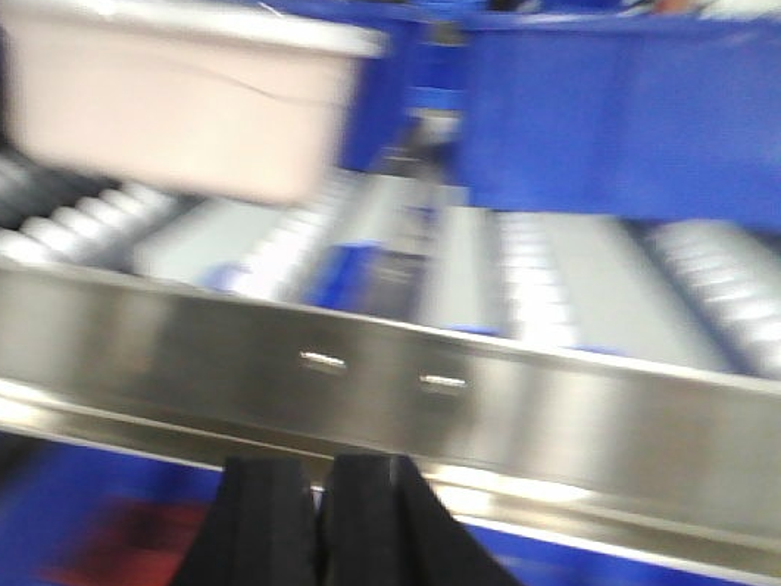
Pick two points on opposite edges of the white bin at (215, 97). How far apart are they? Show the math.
Real size ≈ 29.3 cm
Edge pixels: (3, 64), (342, 118)
Size in the image = √((342 − 3)² + (118 − 64)²) = 343 px
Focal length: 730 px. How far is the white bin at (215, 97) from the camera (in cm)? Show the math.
Depth = focal length × real size ÷ size in the image = 730 × 29.3 ÷ 343 = 62.4 cm
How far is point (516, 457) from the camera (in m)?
0.334
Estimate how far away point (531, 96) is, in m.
0.642
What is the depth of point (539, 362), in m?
0.314
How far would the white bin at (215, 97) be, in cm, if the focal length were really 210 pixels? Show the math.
Depth = focal length × real size ÷ size in the image = 210 × 29.3 ÷ 343 = 17.9 cm
